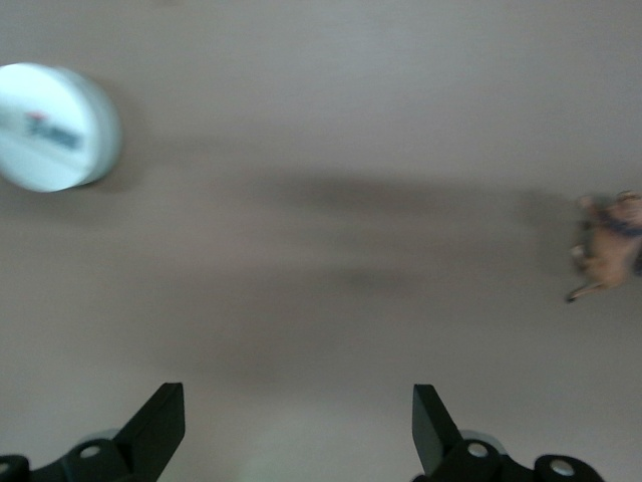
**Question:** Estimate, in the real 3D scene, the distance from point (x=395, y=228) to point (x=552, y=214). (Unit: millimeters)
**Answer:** It's about 153 millimeters.

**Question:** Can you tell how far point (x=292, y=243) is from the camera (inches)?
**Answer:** Maybe 16.6 inches.

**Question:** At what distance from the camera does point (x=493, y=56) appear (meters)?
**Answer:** Roughly 0.341 meters from the viewpoint.

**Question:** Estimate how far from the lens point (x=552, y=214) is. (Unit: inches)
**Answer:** Its depth is about 15.0 inches.

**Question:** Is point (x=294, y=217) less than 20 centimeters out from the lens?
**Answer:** No

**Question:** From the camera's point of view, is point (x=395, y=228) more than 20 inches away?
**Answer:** No

